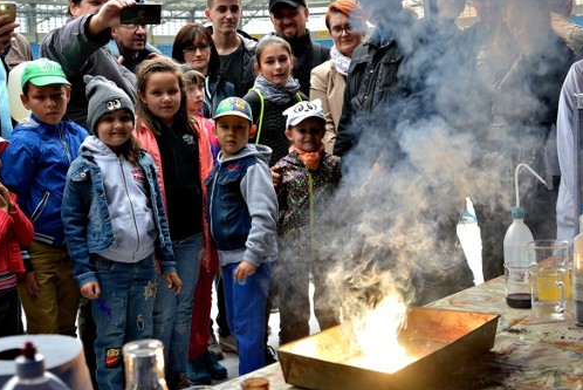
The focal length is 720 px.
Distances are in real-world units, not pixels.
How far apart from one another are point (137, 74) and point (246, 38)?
1365mm

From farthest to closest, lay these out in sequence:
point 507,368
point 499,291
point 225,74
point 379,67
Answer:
point 225,74 → point 379,67 → point 499,291 → point 507,368

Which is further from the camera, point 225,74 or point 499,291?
point 225,74

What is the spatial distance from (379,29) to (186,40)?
1163 mm

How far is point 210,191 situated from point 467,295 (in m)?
1.45

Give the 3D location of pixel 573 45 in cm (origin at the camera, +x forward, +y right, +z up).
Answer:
(391, 153, 82)

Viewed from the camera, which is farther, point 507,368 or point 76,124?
point 76,124

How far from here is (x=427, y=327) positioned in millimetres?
1993

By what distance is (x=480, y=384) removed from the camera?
1.68 meters

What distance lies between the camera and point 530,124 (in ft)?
12.3

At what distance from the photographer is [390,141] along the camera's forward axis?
12.1 ft

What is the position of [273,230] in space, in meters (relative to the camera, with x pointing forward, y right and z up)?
(3.39, -0.09, -0.16)

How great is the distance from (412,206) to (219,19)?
5.61ft

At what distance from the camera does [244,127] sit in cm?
348

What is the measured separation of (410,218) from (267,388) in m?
2.48

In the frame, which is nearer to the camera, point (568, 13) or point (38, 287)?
point (38, 287)

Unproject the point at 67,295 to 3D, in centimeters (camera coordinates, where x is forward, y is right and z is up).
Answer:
(317, -98, -44)

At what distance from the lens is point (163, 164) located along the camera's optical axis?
3.41 meters

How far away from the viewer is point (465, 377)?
172cm

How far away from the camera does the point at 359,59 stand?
150 inches

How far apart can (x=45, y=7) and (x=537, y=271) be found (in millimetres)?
29026

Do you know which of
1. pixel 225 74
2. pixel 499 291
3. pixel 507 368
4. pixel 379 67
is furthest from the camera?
pixel 225 74

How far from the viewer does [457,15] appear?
3908mm
